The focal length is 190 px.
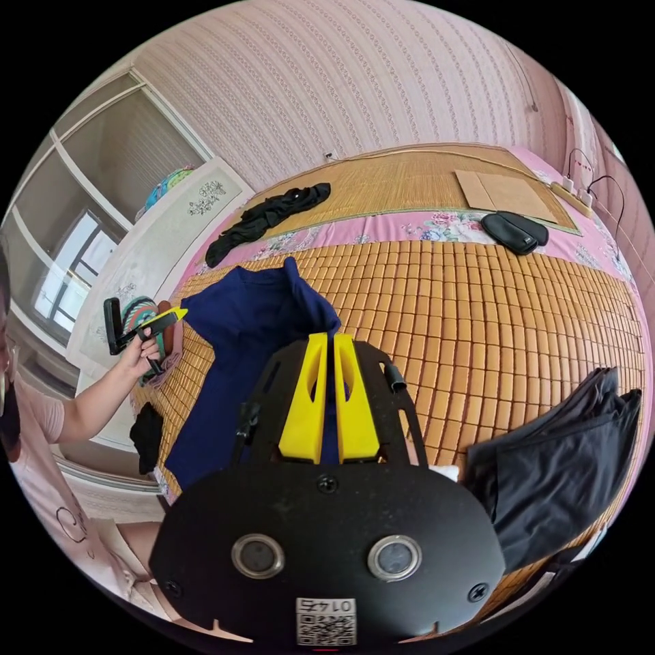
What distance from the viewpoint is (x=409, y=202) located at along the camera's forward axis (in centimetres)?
45.0

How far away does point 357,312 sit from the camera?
35.2 centimetres

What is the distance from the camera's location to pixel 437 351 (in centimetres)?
26.0

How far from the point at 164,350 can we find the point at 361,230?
2.422ft

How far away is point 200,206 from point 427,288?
1.618 meters

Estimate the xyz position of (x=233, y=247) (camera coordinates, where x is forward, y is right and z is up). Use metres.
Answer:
(0.823, -0.480, 0.430)

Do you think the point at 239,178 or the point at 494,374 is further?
the point at 239,178

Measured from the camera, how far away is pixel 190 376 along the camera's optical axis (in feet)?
1.625

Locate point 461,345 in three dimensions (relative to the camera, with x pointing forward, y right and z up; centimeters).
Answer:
(24.6, 19.9, -1.8)

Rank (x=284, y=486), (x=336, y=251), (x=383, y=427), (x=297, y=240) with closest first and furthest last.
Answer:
(x=284, y=486) < (x=383, y=427) < (x=336, y=251) < (x=297, y=240)

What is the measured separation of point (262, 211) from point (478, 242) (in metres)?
0.856

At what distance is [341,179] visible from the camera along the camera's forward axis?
2.398 feet

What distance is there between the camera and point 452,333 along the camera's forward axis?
0.260 m

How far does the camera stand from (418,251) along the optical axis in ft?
1.171

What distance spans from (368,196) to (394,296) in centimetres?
46.0

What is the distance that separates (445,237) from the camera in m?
0.346

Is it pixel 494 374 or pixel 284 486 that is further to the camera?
pixel 494 374

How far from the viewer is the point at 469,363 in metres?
0.230

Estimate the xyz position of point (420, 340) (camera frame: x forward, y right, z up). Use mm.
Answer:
(278, 143, -11)

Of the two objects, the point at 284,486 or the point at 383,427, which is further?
the point at 383,427

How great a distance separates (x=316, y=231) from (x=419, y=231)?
0.322m

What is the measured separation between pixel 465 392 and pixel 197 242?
1.631 metres

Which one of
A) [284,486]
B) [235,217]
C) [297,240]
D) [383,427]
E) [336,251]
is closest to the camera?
[284,486]
